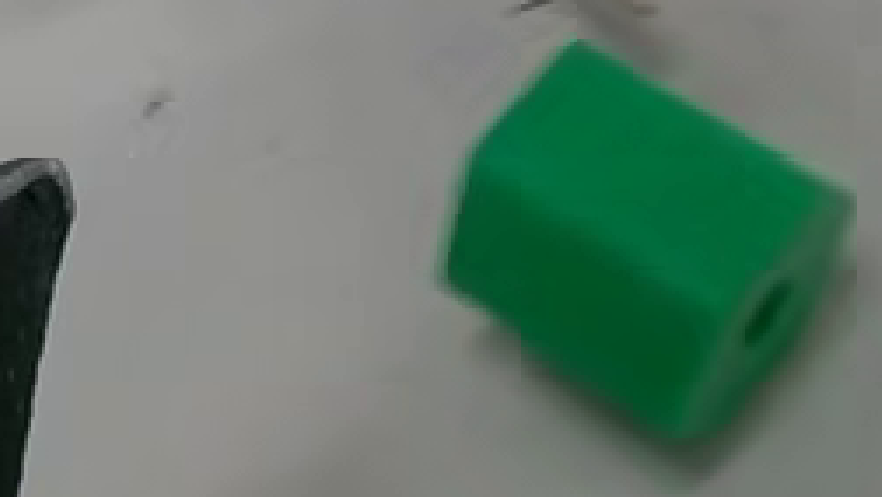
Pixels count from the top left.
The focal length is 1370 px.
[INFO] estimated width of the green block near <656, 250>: 3.6 centimeters
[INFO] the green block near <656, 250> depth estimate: 11.9 centimeters
